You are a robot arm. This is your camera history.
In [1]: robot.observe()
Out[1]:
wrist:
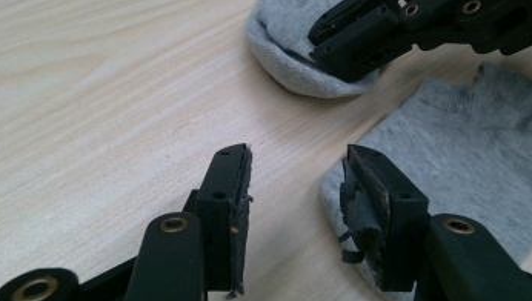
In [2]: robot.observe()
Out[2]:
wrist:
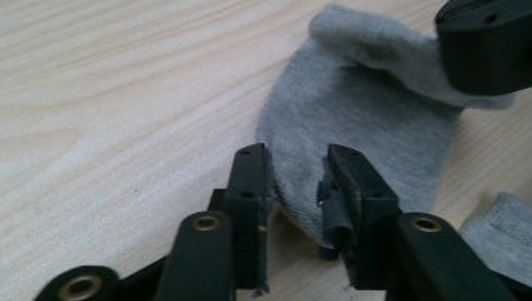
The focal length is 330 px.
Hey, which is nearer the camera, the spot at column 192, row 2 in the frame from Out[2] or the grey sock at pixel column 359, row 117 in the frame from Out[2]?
The grey sock at pixel column 359, row 117 in the frame from Out[2].
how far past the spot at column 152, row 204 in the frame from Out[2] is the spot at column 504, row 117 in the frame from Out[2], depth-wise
38 mm.
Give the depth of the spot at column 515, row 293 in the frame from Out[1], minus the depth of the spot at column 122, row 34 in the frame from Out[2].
-103 mm.
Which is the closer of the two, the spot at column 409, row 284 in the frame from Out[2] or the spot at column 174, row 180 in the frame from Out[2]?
The spot at column 409, row 284 in the frame from Out[2].
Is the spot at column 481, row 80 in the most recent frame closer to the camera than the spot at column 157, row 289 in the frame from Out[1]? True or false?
False.
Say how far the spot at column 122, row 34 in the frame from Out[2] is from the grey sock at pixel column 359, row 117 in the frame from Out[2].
113 mm.
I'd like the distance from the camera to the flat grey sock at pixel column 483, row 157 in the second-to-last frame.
157 mm.
